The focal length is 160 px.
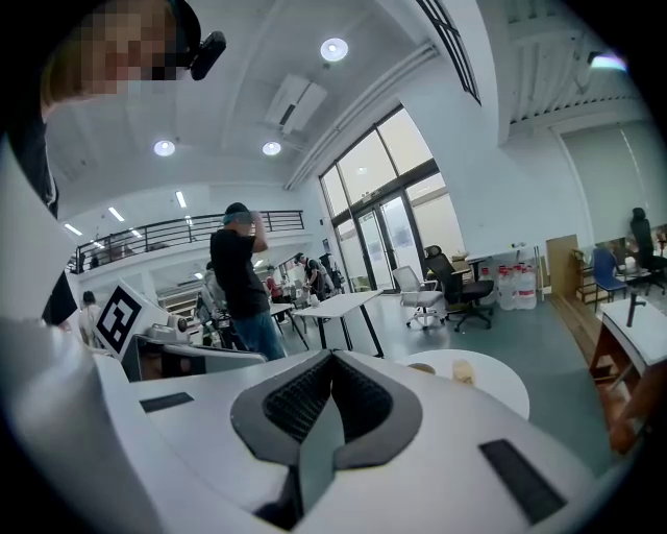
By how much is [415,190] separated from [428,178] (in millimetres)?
387

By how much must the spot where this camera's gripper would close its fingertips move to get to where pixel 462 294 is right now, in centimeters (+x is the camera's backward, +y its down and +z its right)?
(-137.9, 21.7, 146.8)

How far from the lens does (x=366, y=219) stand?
4.073 m

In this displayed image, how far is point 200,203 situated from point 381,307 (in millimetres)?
5447

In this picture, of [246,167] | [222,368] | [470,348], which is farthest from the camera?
[246,167]

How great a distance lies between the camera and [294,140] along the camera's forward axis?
393.7 cm

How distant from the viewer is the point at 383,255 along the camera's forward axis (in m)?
3.933

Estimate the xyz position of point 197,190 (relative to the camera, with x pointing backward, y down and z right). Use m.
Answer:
(-3.336, -2.300, -3.889)

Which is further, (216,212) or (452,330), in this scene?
(216,212)

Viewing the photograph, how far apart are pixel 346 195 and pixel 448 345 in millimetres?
4325

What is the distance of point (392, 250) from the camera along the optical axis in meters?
3.703

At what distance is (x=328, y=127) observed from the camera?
3.211 m

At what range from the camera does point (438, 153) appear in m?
2.245

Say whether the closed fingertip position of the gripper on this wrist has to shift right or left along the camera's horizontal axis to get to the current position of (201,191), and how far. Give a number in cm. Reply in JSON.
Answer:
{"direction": "left", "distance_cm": 377.8}

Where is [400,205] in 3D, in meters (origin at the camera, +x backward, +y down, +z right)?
(-3.332, -1.508, 1.551)

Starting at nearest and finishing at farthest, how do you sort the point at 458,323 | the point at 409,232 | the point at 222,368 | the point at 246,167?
the point at 222,368, the point at 458,323, the point at 409,232, the point at 246,167

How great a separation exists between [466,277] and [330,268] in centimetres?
336.5

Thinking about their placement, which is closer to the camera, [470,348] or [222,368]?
[222,368]

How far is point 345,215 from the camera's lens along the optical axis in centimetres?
450.4

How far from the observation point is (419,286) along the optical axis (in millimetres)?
2243

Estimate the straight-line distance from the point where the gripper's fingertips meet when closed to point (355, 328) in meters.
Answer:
2.695

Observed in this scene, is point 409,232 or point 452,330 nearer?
point 452,330

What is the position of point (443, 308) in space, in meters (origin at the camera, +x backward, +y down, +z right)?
(-2.205, 0.604, 1.772)

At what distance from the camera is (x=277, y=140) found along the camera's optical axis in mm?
3717

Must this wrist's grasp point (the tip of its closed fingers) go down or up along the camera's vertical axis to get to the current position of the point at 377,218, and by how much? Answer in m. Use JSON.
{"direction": "up", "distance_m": 1.387}

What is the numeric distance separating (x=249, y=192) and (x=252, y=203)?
0.423m

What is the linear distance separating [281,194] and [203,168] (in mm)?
2669
